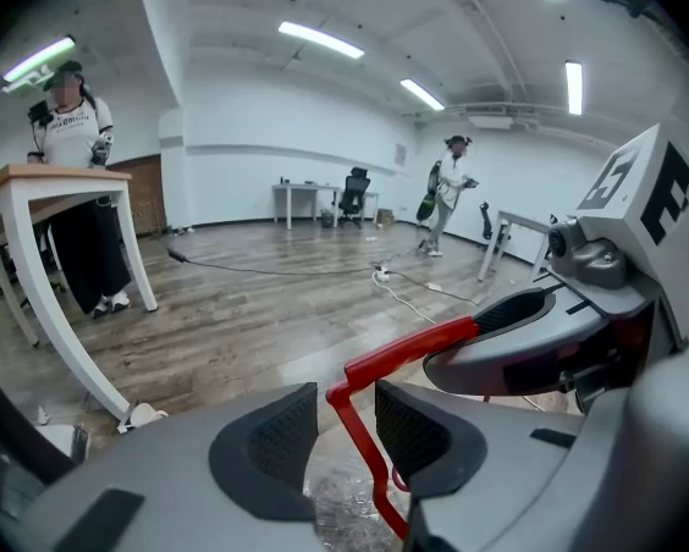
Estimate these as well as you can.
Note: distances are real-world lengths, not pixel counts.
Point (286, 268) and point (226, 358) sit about 39 inches from each other.
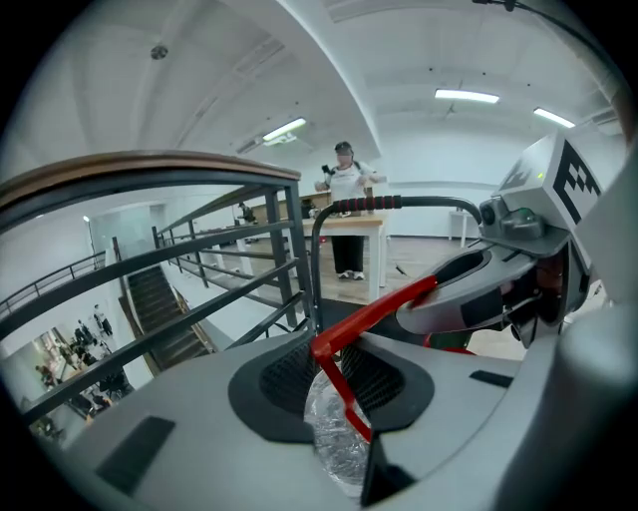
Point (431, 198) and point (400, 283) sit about 57 inches from each other.
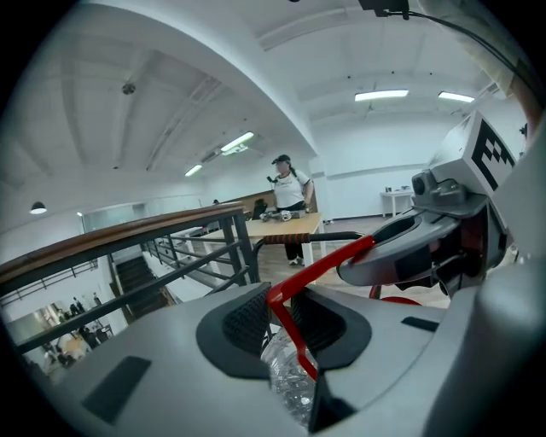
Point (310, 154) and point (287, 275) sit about 129 inches from each other.
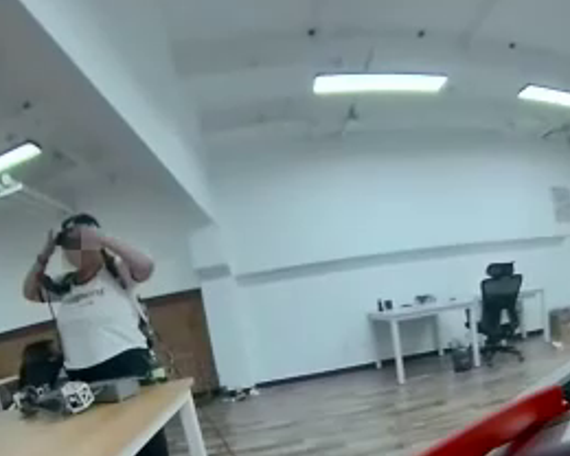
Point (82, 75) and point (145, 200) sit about 123 inches from each other.
